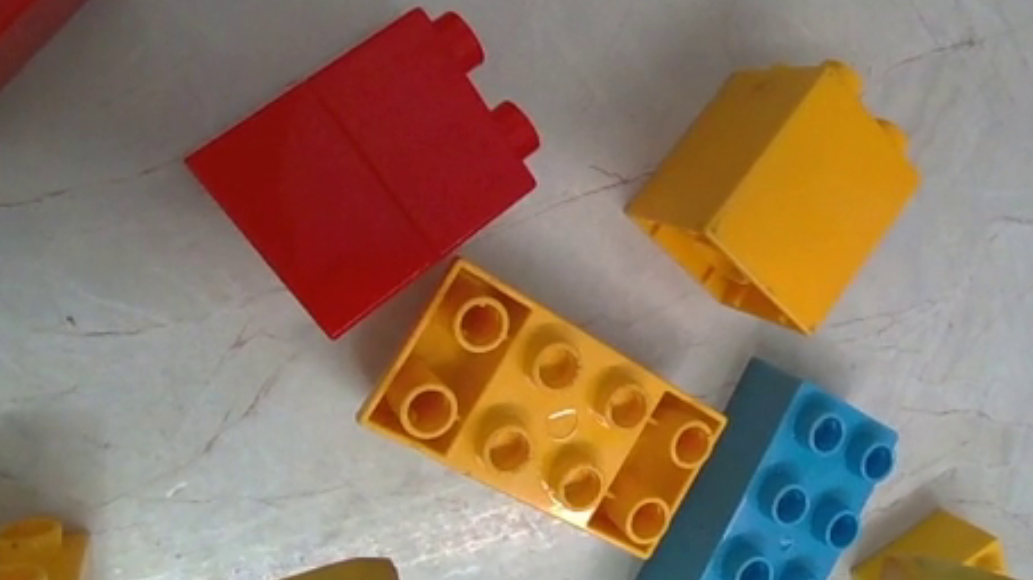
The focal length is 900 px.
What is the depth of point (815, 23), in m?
0.192
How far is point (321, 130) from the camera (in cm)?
12.2
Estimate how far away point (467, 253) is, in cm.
16.6
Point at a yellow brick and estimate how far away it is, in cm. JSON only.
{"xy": [772, 199], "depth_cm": 15.6}
